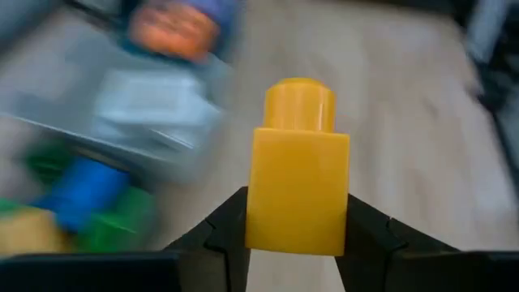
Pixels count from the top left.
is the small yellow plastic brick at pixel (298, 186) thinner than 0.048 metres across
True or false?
True

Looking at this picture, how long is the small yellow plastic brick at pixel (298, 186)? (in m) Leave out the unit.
0.060

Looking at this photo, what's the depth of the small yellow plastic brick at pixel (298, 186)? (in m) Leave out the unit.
0.084

